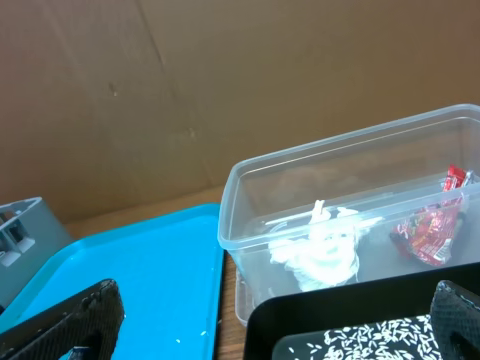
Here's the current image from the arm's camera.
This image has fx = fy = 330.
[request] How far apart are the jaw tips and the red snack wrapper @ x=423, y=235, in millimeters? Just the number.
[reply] 233
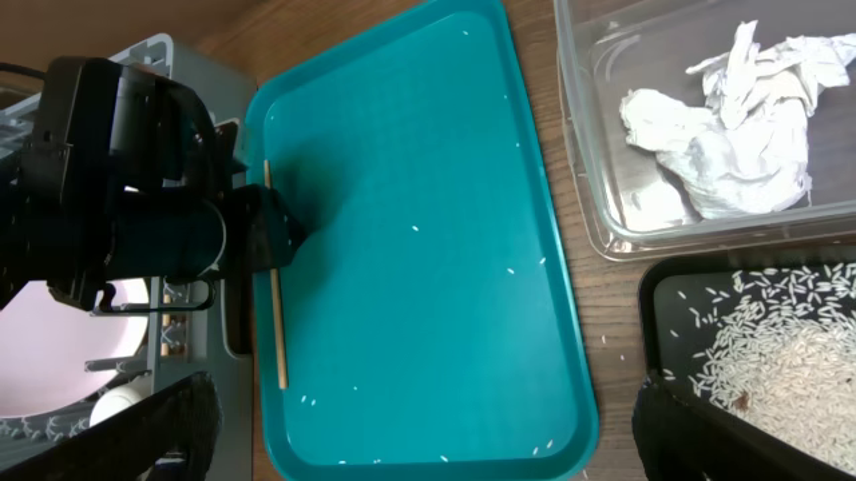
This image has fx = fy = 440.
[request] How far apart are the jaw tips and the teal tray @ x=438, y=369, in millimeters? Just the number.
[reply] 274
